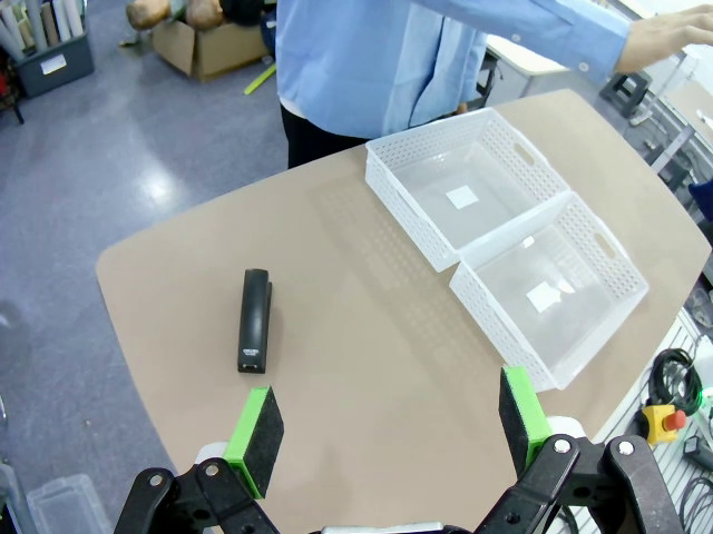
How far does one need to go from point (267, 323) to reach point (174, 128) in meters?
1.804

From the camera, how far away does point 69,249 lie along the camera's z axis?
1420 millimetres

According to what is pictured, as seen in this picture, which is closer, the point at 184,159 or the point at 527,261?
the point at 527,261

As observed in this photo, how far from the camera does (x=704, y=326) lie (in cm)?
171.8

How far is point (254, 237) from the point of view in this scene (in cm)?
54.4

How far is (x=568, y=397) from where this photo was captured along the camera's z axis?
0.508m

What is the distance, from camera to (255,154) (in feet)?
5.968

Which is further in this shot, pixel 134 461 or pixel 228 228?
pixel 134 461

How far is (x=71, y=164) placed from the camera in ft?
5.369

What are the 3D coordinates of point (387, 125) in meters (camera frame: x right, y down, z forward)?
(0.049, -0.256, 0.664)

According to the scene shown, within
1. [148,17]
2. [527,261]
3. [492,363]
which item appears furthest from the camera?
[148,17]

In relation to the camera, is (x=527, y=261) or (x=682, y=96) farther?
(x=682, y=96)

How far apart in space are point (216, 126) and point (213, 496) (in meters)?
2.071

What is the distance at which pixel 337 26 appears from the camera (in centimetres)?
50.9

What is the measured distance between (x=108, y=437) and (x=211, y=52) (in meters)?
1.913

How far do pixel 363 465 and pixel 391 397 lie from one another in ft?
0.293

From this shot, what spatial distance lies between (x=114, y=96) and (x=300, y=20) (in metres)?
2.051

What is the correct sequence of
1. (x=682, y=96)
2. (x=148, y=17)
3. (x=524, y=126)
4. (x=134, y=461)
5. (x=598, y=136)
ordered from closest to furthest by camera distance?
(x=524, y=126)
(x=598, y=136)
(x=134, y=461)
(x=682, y=96)
(x=148, y=17)

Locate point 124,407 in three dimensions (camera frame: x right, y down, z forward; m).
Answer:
(-0.804, 0.461, 1.175)

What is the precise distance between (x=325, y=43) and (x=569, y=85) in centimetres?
310.6

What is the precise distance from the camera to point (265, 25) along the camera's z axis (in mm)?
1901

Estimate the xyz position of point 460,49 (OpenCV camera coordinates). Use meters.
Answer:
(0.183, -0.401, 0.631)

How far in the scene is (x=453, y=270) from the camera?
57.5cm
